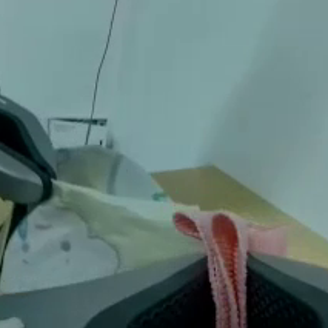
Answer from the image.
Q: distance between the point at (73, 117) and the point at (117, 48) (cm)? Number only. 40.9
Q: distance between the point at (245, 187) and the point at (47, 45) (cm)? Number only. 104.3
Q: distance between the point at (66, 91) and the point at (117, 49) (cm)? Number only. 31.9
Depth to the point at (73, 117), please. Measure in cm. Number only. 117.4
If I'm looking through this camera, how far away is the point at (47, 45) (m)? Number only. 0.978
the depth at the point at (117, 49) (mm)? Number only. 1104
